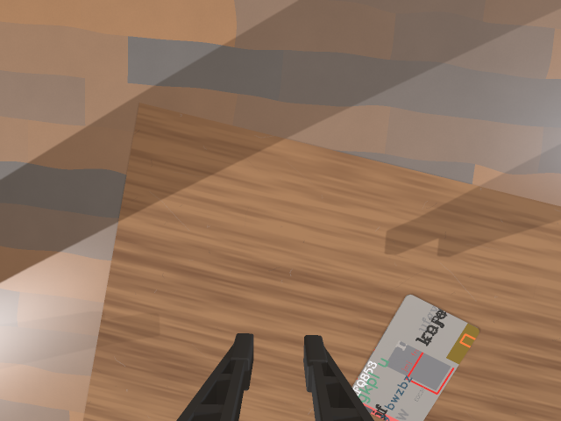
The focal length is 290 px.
Give the sideways, vertical and forward/back distances from the fingertips to the card at x=413, y=361. Answer in cm. No need to be exact.
I'd say 9 centimetres right, 4 centimetres down and 5 centimetres forward.
Give the sideways, vertical and forward/back distances from the fingertips to point x=74, y=288. Answer in cm. No need to be exact.
I'd say 14 centimetres left, 0 centimetres up and 6 centimetres forward.
Give the sideways, vertical and forward/back distances from the fingertips to point x=483, y=267. Answer in cm. No need to be exact.
I'd say 13 centimetres right, 2 centimetres up and 5 centimetres forward.
